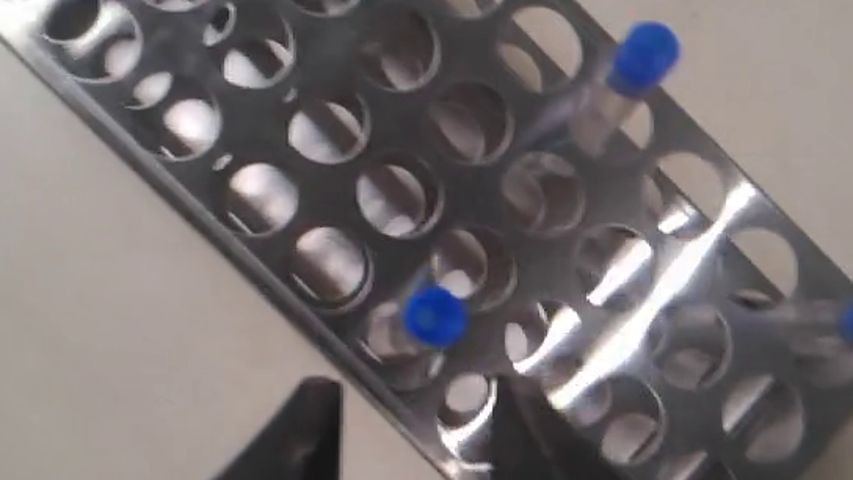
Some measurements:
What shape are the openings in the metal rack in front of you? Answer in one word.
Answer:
Round
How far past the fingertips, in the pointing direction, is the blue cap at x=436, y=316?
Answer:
3.9 centimetres in the pointing direction.
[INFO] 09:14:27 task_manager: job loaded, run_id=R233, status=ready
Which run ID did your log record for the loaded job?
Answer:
R233
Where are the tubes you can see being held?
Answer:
The tubes are standing in holes in a metal rack.
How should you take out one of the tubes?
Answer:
Grip it gently and lift it straight up along its hole so it doesn't catch on the rack.
